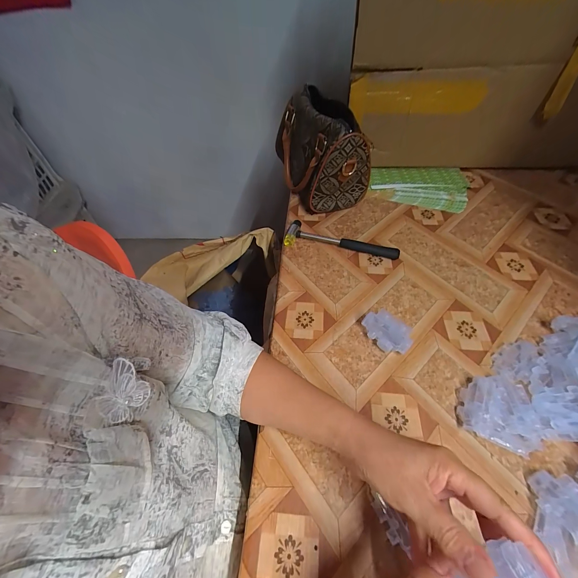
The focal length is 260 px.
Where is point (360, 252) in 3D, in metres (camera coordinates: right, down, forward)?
(0.135, -0.069, 0.495)

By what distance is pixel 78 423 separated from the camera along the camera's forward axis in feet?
0.535

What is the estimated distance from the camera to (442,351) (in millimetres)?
374

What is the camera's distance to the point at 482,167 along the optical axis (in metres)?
0.658

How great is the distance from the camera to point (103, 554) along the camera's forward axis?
0.163m

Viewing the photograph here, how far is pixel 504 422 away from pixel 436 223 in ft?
1.253

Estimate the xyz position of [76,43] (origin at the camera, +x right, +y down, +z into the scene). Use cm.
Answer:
(-62.5, -72.0, 77.3)

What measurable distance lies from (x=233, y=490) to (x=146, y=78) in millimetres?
963

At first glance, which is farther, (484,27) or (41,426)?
(484,27)

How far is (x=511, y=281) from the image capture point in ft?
1.464

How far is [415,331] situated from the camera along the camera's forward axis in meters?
0.392

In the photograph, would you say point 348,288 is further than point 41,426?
Yes

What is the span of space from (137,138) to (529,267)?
128.6cm

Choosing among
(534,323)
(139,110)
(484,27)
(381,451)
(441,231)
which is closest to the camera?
(381,451)

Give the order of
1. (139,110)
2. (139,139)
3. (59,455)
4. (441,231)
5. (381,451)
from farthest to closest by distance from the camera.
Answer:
(139,139)
(139,110)
(441,231)
(381,451)
(59,455)

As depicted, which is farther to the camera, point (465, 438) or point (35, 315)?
point (465, 438)

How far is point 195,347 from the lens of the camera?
11.22 inches

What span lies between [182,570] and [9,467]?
19.2 centimetres

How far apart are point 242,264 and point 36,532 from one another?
1.043 m

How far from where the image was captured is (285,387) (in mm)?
287

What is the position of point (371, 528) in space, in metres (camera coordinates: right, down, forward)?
(0.083, 0.240, 0.264)

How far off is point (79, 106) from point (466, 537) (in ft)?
4.880

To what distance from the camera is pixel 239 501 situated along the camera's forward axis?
311mm
